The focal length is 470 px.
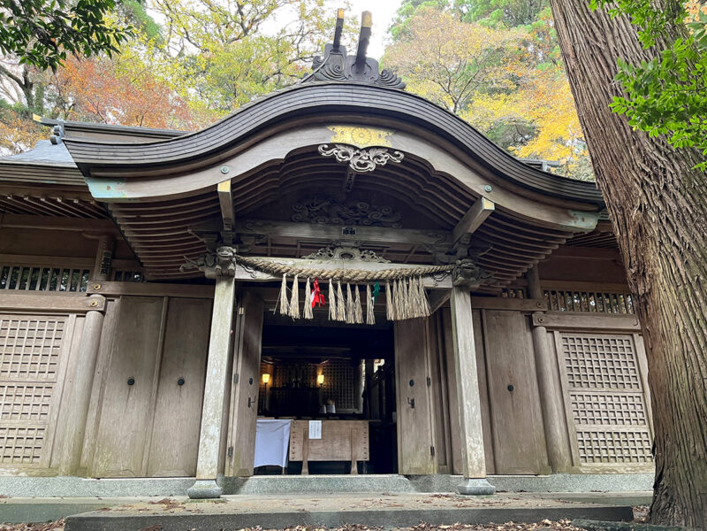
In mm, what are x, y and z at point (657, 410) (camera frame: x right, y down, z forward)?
(2188, 1039, 3363)

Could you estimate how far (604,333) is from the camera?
280 inches

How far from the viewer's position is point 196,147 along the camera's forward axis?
476cm

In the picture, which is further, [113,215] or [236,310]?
[236,310]

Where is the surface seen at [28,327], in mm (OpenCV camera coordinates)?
(-4176, 790, 6016)

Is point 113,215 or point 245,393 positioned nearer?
point 113,215

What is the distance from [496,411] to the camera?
6.49 m

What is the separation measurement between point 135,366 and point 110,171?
8.82 ft

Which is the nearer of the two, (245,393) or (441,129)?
(441,129)

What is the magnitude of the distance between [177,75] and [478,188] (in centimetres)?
1586

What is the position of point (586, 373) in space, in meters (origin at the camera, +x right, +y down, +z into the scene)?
(3.44, 1.60, 6.92)

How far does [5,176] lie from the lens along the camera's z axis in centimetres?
531

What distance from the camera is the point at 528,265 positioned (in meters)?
6.25

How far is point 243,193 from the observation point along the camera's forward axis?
5.14 metres

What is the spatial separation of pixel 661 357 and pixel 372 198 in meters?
3.58

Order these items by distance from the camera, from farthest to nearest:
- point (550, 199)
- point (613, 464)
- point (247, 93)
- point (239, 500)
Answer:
point (247, 93) → point (613, 464) → point (550, 199) → point (239, 500)

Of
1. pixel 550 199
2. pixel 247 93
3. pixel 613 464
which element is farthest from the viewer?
pixel 247 93

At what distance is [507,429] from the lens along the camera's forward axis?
6.45m

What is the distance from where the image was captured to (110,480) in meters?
5.47

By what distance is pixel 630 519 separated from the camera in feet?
12.8

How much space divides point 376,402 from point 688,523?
28.7 feet

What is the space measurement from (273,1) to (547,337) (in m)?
16.5

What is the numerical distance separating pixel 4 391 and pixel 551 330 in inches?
291
